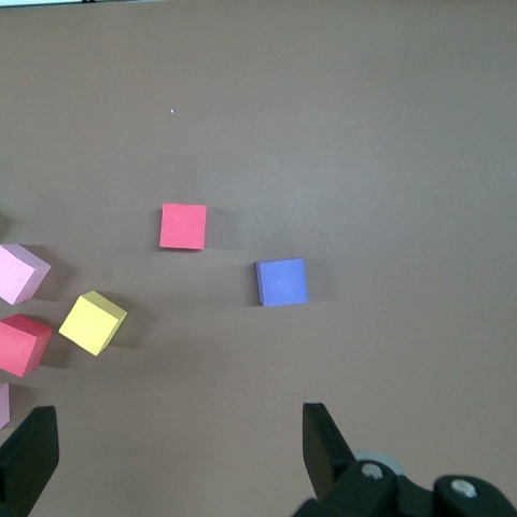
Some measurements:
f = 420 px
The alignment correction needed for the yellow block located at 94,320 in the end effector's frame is 141mm left and 69mm down.
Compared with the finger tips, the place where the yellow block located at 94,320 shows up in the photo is higher.
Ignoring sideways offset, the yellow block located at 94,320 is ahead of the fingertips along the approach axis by 399mm.
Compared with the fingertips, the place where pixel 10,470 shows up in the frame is lower.
